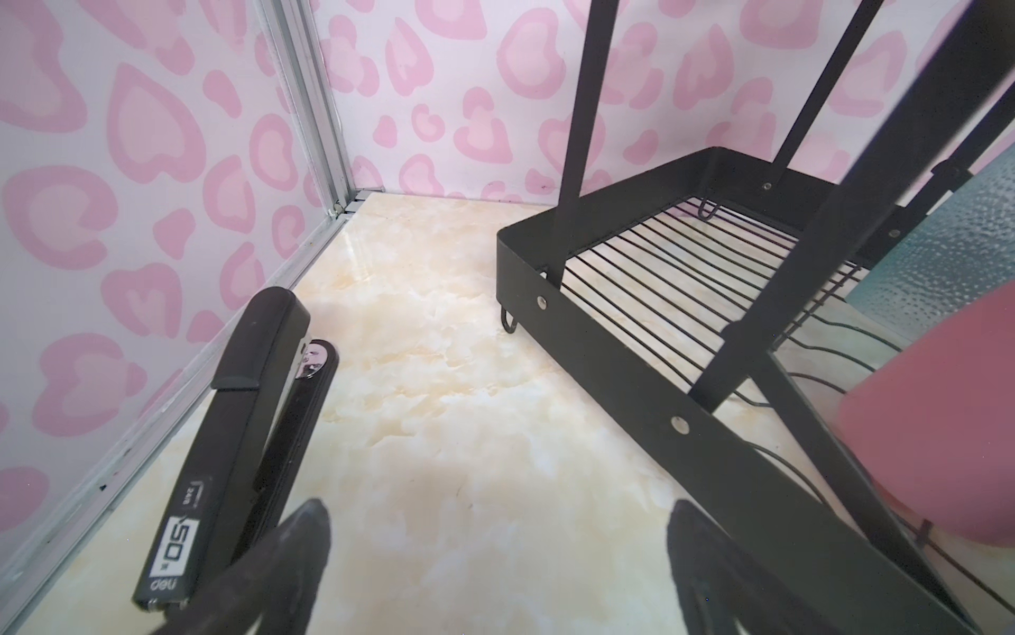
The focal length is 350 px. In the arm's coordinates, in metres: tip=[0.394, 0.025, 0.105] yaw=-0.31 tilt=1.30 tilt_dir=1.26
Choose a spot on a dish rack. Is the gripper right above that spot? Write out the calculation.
Dish rack: pixel (674, 283)
Spot straight below the gripper: (487, 610)
Gap right in the image ≈ 0.156 m
Gap up in the image ≈ 0.200 m
Image right, in the arm's axes = (cos(yaw), sin(yaw)) = (cos(-0.31), sin(-0.31)) = (0.952, -0.305)
Image up, in the arm's axes = (-sin(yaw), cos(yaw)) = (0.305, 0.952)
Move = gap right × image right + gap up × image up = 0.156 × (0.952, -0.305) + 0.200 × (0.305, 0.952) = (0.210, 0.143) m
Target = tip + move = (0.394, 0.025) + (0.210, 0.143) = (0.604, 0.168) m
Distance to move = √(0.210² + 0.143²) = 0.254 m
Lined up (within 0.02 m)? 0.254 ≥ 0.02, so no
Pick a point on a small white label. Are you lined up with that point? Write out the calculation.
Small white label: pixel (181, 527)
Spot straight below the gripper: (487, 610)
Gap right in the image ≈ -0.128 m
Gap up in the image ≈ 0.020 m
Image right, in the arm's axes = (cos(yaw), sin(yaw)) = (cos(-0.31), sin(-0.31)) = (0.952, -0.305)
Image up, in the arm's axes = (-sin(yaw), cos(yaw)) = (0.305, 0.952)
Move = gap right × image right + gap up × image up = -0.128 × (0.952, -0.305) + 0.020 × (0.305, 0.952) = (-0.116, 0.058) m
Target = tip + move = (0.394, 0.025) + (-0.116, 0.058) = (0.278, 0.083) m
Distance to move = √((-0.116)² + 0.058²) = 0.130 m
Lined up (within 0.02 m)? 0.130 ≥ 0.02, so no
